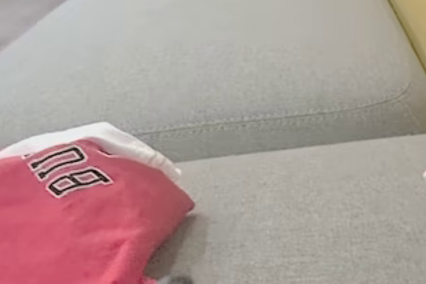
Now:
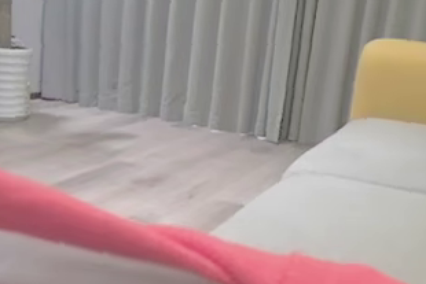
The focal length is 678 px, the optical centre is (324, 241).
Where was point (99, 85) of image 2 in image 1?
out of view
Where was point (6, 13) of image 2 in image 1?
out of view
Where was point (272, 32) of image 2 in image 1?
out of view
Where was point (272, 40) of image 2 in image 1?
out of view
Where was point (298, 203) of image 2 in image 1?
out of view
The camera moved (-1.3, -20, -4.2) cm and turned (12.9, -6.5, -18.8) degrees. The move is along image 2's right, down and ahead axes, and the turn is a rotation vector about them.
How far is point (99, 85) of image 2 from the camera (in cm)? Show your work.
Match in image 1: out of view, so can't triangulate
Estimated depth ≈ 400.8 cm
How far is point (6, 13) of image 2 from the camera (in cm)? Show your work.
Match in image 1: out of view, so can't triangulate
Estimated depth ≈ 333.9 cm
